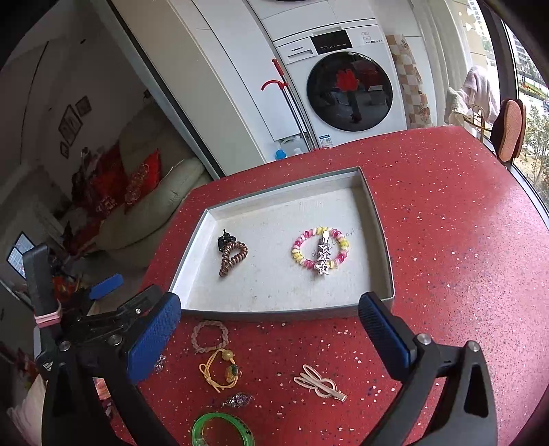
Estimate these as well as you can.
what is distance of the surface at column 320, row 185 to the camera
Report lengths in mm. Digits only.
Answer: 328
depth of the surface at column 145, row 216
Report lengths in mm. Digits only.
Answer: 1023
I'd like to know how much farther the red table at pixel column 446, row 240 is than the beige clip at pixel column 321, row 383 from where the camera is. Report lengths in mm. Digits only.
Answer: 27
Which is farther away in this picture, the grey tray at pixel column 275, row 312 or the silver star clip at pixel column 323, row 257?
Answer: silver star clip
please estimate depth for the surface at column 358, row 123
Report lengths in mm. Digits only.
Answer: 1048
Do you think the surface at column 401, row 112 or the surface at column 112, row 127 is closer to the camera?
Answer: surface at column 401, row 112
